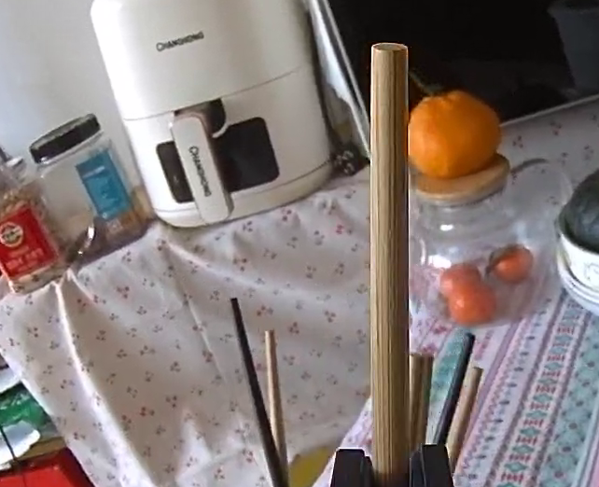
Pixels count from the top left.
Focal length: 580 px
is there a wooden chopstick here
Yes
